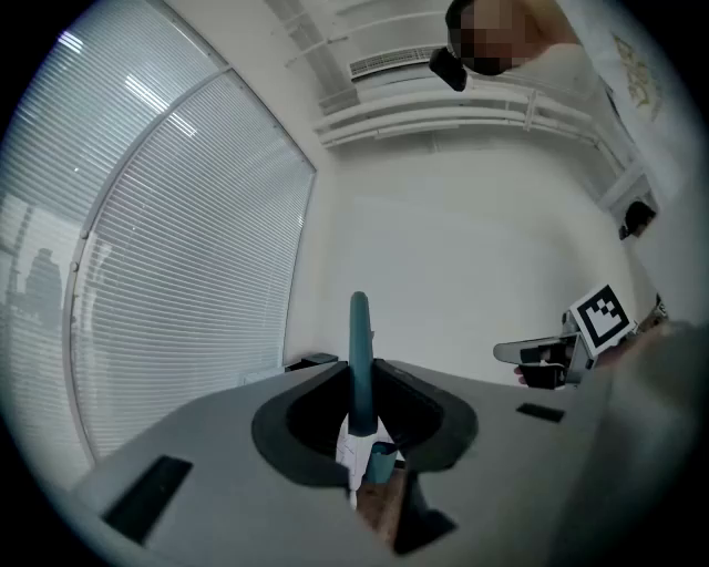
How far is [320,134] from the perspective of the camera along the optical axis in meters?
1.26

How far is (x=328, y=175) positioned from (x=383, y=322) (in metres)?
1.42

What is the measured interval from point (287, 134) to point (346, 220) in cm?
82.7

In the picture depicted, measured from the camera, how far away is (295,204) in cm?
110.9

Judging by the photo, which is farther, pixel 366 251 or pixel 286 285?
pixel 366 251

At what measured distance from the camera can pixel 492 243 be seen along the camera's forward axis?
935 millimetres

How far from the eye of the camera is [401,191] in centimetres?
126.6

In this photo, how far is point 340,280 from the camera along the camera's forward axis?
4.160 ft

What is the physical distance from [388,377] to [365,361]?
21 mm

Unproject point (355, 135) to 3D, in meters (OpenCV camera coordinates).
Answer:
(-0.003, -1.339, 1.235)

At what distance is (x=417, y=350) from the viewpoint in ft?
3.17

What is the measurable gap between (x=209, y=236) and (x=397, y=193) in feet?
4.34

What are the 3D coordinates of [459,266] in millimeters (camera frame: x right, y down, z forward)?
(678, -104, 990)

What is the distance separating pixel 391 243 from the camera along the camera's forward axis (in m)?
1.19

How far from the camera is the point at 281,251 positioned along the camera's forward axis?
40.16 inches

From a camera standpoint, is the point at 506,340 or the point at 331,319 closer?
the point at 506,340

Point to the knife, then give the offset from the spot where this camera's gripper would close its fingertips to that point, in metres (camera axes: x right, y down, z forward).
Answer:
[361, 344], offset (-0.004, -0.011, 0.000)
